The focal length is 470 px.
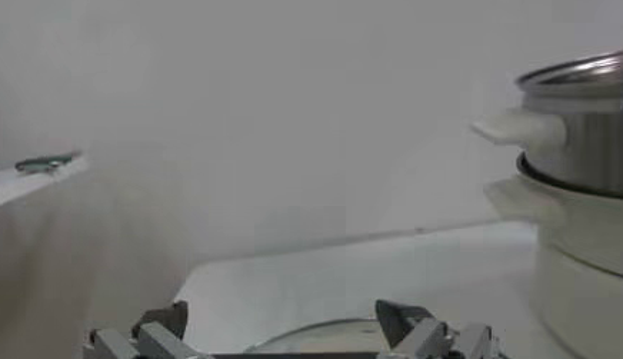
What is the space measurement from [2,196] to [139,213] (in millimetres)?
296

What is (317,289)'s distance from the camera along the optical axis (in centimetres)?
58.0

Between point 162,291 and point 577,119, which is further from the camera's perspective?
point 162,291

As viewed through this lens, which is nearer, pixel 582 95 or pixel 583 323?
pixel 582 95

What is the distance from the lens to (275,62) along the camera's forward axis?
67.1 centimetres

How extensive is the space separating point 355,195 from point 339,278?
0.492ft

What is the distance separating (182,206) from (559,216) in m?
0.525

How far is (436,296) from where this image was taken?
1.720 ft

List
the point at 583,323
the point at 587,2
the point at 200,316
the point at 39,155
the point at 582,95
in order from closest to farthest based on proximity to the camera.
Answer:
the point at 582,95 < the point at 583,323 < the point at 200,316 < the point at 587,2 < the point at 39,155

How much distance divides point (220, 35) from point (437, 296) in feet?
1.472

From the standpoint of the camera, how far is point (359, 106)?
680 mm

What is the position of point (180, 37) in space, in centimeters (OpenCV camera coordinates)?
(-19.0, -20.4, 66.8)

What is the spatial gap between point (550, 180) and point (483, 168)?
0.330 metres

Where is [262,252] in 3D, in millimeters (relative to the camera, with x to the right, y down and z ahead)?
(-79, 115, 735)

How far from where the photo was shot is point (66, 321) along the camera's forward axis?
770mm

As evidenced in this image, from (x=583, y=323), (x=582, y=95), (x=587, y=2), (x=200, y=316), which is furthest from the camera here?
(x=587, y=2)

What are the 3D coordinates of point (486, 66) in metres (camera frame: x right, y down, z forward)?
(0.231, -0.150, 0.663)

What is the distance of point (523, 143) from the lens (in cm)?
35.8

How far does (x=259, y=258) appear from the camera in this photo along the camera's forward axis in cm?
71.0

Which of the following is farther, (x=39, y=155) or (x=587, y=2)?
(x=39, y=155)

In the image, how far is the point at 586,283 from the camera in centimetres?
36.2

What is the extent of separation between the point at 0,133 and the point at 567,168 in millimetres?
770

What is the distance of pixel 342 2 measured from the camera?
650 millimetres
